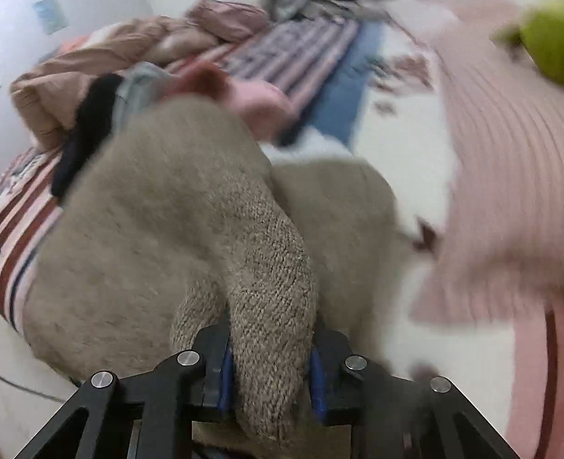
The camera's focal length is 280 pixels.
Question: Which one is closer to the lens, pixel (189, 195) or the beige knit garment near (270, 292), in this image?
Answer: beige knit garment near (270, 292)

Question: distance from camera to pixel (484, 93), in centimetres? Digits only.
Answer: 25.0

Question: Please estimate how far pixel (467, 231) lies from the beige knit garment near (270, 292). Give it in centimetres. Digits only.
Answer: 20.7

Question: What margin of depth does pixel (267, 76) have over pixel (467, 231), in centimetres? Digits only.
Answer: 34.6

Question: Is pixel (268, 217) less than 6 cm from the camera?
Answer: No

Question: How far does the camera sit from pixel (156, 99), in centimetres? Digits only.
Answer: 31.8

